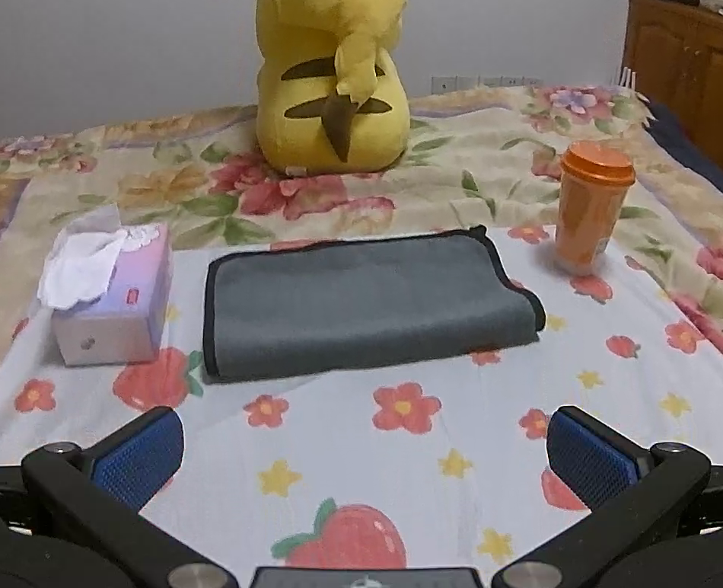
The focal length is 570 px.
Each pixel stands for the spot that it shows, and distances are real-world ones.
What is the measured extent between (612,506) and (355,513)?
30.8 centimetres

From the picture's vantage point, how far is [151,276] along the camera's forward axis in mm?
484

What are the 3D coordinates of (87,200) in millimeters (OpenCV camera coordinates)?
(-410, -137, 771)

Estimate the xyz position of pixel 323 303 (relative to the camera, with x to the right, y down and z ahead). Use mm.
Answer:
(-36, 9, 526)

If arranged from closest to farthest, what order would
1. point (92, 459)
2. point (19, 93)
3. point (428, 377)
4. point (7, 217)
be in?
point (92, 459)
point (428, 377)
point (7, 217)
point (19, 93)

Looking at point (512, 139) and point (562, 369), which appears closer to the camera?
point (562, 369)

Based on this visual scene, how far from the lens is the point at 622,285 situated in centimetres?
58.2

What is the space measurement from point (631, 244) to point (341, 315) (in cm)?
41.0

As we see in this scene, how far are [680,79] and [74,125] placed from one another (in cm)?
202.9

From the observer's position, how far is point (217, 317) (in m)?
0.50

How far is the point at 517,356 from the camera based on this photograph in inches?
19.25

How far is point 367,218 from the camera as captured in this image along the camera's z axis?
73.3 cm

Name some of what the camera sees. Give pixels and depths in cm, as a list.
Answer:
- tissue box (108,298): 44.7 cm
- orange lidded cup (592,209): 54.6 cm
- yellow plush toy (332,57): 75.1 cm

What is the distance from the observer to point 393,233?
27.80 inches

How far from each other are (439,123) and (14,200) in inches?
29.18

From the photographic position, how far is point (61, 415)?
411 mm

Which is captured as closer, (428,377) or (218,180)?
(428,377)

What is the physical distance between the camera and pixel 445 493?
0.37 metres
